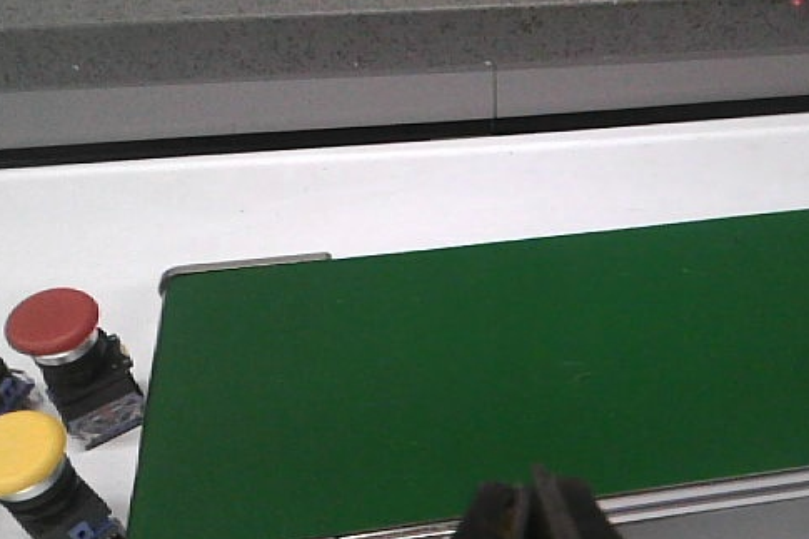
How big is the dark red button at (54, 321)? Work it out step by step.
True size ≈ 3.8 cm
Edge pixels: (7, 321), (97, 321)
Size in pixels = 97 − 7 = 90 px
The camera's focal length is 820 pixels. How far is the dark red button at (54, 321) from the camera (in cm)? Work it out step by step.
Distance = focal length × true size ÷ size in pixels = 820 × 3.8 ÷ 90 = 34.6 cm
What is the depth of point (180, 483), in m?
0.317
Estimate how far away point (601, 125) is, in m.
0.592
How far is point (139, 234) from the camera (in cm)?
50.1
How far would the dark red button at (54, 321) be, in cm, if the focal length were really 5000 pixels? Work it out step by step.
Distance = focal length × true size ÷ size in pixels = 5000 × 3.8 ÷ 90 = 211.1 cm
